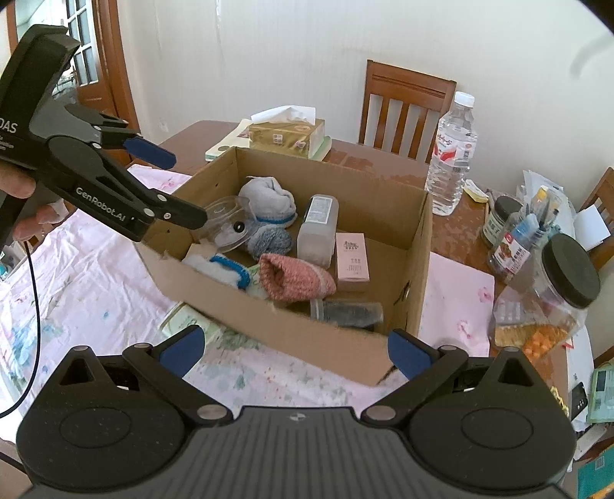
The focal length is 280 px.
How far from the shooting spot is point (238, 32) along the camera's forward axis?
1.078 metres

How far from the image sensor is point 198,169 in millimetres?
552

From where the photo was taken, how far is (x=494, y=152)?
0.983 meters

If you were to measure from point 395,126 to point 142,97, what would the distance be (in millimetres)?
1761

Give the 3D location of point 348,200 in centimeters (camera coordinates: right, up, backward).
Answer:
(7.0, 8.6, -38.2)

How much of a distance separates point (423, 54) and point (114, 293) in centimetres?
129.0

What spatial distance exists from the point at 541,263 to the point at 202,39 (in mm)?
1741

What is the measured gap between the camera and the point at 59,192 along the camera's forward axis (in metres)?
0.112

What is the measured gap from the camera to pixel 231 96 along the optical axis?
4.548 ft

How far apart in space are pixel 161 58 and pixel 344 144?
158.0cm

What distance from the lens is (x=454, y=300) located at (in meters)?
0.343

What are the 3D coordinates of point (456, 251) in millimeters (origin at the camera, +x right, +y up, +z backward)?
(255, 19, -409)

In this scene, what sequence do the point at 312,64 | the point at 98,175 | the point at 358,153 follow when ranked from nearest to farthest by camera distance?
the point at 98,175 → the point at 358,153 → the point at 312,64

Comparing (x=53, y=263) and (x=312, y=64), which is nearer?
(x=53, y=263)

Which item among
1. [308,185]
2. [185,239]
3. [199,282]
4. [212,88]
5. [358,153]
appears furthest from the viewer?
[212,88]

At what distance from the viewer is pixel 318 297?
1.017 feet

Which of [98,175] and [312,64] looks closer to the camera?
[98,175]

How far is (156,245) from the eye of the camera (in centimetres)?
30.8

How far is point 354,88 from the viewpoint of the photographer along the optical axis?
3.620ft

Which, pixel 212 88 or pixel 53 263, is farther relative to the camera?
pixel 212 88

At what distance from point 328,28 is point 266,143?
905 millimetres

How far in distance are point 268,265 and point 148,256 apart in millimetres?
131

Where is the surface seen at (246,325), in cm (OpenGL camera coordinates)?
(-5.0, -6.1, -27.4)
